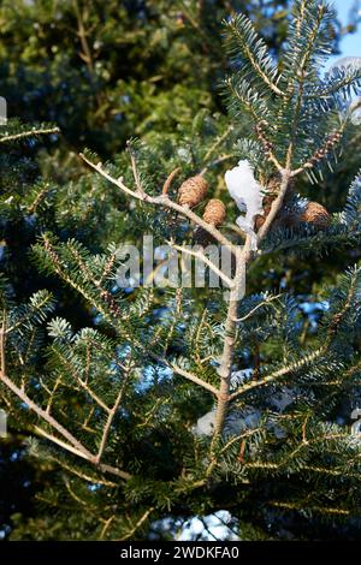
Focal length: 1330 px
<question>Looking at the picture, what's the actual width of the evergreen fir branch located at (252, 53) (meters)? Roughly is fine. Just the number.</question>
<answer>0.04</answer>
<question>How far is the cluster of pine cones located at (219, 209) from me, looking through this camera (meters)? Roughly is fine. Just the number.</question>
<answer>1.61</answer>
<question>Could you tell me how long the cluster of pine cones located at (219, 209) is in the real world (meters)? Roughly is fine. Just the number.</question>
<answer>0.18</answer>
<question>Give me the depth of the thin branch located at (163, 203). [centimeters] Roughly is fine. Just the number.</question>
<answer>159</answer>
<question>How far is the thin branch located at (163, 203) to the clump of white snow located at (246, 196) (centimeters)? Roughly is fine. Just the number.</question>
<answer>10</answer>
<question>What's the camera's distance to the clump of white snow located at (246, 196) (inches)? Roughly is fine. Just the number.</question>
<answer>62</answer>
